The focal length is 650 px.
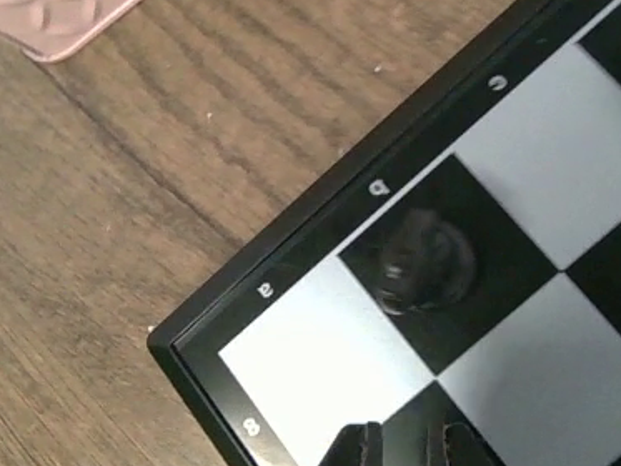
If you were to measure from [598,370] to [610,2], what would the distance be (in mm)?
71

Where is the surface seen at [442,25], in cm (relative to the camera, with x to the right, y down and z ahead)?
(3.1, -4.8, 14.8)

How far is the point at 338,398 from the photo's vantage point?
130 millimetres

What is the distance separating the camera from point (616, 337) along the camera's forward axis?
0.113m

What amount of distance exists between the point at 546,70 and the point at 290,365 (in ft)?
0.256

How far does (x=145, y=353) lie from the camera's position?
0.165m

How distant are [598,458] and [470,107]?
7.1 centimetres

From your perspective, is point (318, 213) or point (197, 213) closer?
point (318, 213)

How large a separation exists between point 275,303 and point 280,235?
0.014 meters

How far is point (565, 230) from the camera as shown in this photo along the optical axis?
0.386 ft

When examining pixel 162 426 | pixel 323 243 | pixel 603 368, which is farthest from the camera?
pixel 162 426

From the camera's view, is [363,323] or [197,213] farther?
[197,213]

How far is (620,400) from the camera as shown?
0.111m

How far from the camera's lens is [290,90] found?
0.159 meters

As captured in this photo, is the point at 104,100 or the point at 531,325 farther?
the point at 104,100

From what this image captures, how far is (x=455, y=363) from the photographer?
12.2cm

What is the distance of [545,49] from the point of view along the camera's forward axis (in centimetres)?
12.3

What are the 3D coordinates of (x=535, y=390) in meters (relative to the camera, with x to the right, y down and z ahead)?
(0.042, 0.029, 0.117)

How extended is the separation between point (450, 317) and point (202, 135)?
3.12 inches

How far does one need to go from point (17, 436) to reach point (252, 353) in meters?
0.078

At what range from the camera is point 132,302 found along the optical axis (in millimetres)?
168

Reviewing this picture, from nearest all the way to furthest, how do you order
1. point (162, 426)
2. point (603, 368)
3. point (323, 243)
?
point (603, 368) → point (323, 243) → point (162, 426)

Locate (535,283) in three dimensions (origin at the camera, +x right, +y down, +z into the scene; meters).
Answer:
(0.042, 0.010, 0.119)
